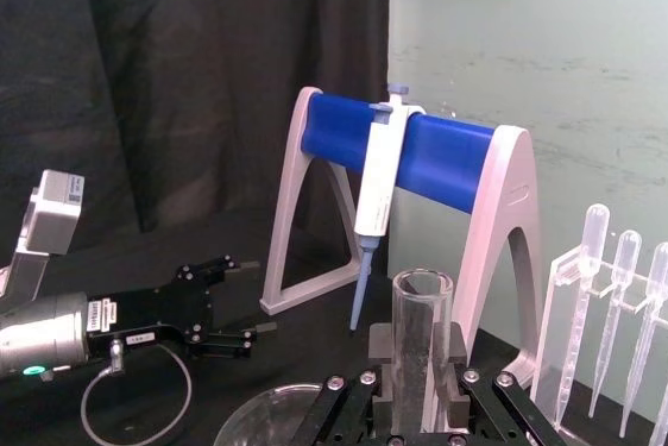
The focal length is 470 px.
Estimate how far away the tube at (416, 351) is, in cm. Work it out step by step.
Real size ~ 1.6 cm
Endpoints: (394, 351), (448, 353)
Size in pixels = sqrt((448 - 394)**2 + (353 - 351)**2) = 54 px
Depth = focal length * real size / size in pixels = 470 * 1.6 / 54 = 13.9 cm
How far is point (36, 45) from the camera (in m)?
0.625
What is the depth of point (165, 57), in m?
0.747
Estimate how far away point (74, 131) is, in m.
0.687
